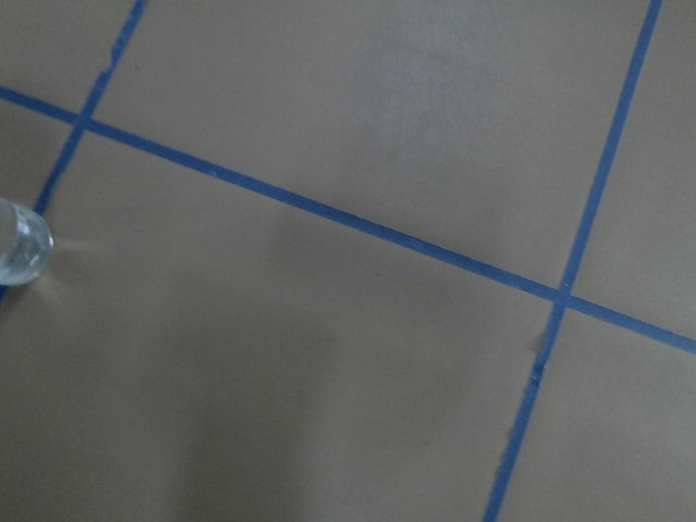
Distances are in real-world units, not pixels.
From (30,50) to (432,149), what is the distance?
1.088 feet

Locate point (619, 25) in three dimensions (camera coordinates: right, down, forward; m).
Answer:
(0.227, -0.197, 0.422)

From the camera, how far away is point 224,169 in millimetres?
395

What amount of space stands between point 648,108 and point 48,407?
525 mm

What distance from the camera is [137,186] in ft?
1.282

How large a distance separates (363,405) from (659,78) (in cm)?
36.1

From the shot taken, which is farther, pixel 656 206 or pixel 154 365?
pixel 656 206

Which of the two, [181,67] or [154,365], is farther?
[181,67]

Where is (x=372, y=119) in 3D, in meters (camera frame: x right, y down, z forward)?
(0.019, -0.113, 0.404)

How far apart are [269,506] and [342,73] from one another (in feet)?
1.106

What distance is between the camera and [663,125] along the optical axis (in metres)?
0.412

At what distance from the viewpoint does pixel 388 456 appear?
1.224 ft

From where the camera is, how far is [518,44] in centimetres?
41.7

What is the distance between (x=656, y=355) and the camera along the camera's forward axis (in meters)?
0.389

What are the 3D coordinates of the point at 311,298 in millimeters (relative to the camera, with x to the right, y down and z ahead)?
(-29, 30, 385)

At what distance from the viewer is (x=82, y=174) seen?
390 millimetres

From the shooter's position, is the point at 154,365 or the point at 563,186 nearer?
the point at 154,365

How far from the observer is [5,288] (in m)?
0.377

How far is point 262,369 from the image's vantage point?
1.237 feet

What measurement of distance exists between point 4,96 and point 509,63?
40.6cm

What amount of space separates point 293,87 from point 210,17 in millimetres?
90
